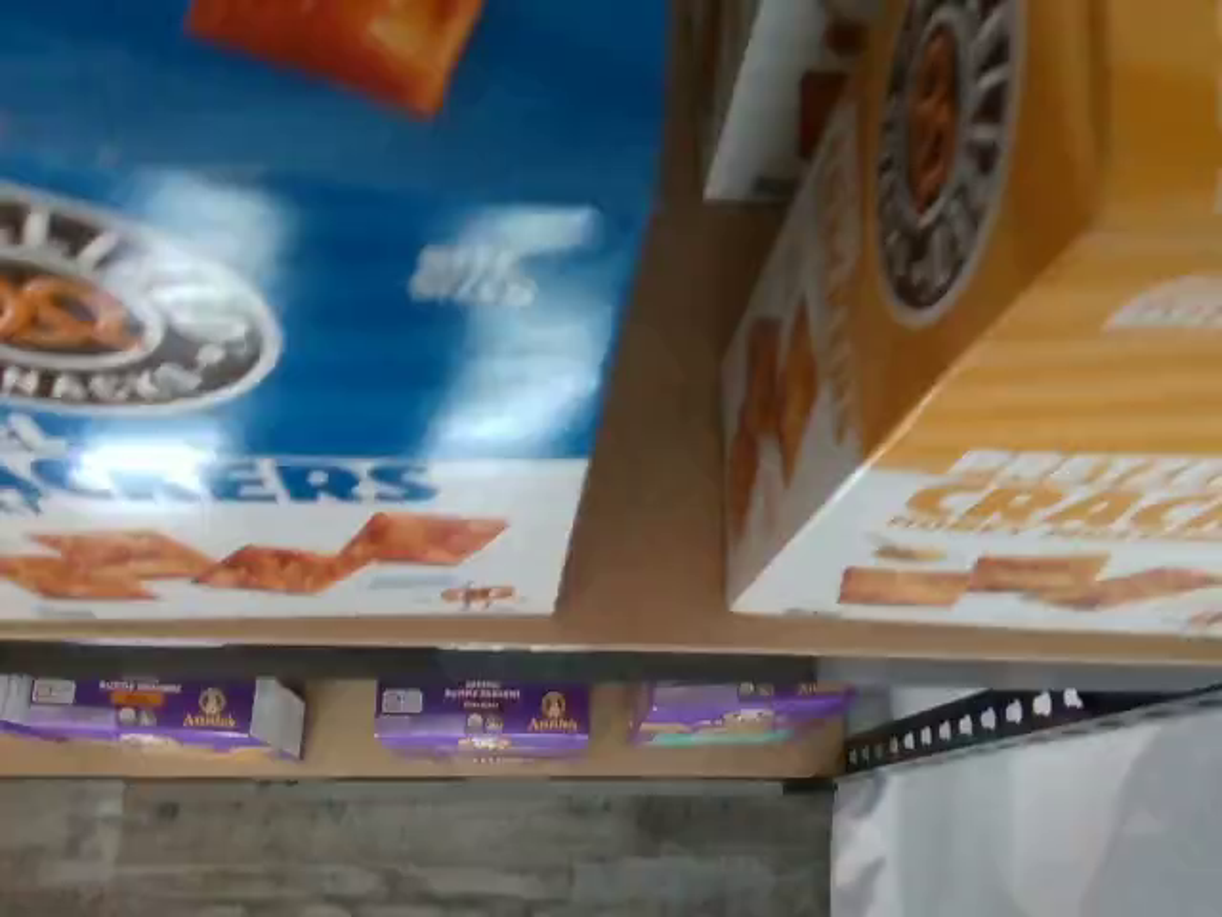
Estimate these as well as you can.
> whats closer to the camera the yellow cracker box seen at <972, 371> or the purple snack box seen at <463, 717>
the yellow cracker box
